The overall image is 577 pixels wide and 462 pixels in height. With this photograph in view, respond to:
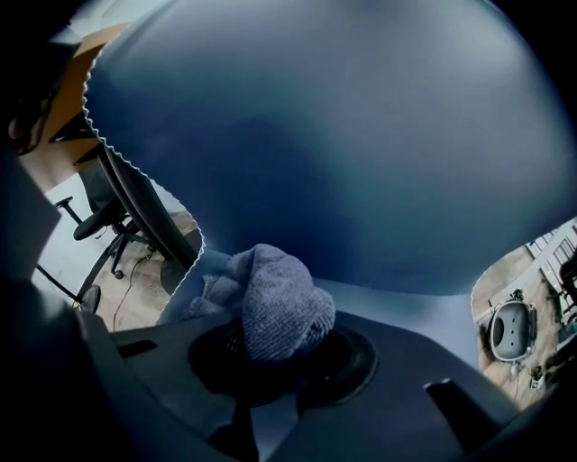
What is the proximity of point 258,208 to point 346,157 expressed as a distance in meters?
0.069

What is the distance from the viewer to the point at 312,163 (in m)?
0.072

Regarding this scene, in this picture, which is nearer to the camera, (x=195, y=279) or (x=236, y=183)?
(x=236, y=183)

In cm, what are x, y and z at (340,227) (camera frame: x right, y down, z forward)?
(3.6, -0.5, 9.1)

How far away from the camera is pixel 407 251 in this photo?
83 mm

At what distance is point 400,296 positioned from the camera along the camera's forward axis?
107 mm

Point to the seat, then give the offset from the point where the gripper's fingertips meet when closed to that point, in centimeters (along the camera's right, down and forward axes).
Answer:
(406, 311), offset (12.0, 2.1, -1.1)

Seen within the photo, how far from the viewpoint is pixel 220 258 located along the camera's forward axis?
0.497ft

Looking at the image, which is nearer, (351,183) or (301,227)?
(351,183)

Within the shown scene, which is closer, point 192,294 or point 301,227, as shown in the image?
point 301,227

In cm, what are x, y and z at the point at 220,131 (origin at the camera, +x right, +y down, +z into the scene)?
(-4.4, -6.7, 7.1)

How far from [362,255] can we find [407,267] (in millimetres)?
43

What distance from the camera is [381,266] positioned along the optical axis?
0.098 meters

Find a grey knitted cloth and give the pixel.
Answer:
(270, 302)

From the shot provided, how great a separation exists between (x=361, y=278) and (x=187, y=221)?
1.252 m

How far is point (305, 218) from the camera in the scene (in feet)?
0.311

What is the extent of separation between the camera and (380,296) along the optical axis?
0.111 meters

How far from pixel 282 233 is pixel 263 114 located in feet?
0.268

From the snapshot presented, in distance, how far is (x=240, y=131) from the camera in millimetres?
69
